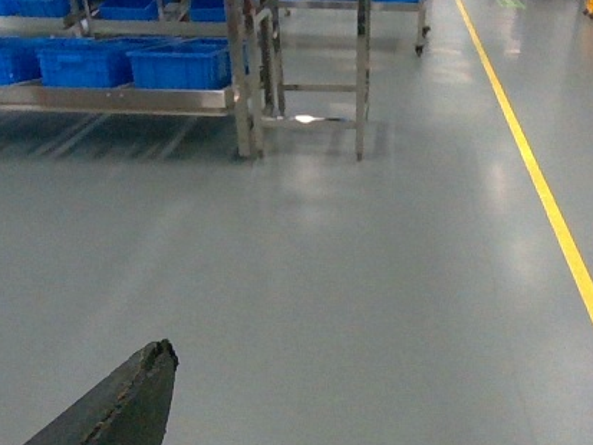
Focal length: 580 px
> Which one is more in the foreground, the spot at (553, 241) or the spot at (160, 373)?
The spot at (160, 373).
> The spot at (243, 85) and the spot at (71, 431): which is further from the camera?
The spot at (243, 85).
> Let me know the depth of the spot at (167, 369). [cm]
10.0 cm.
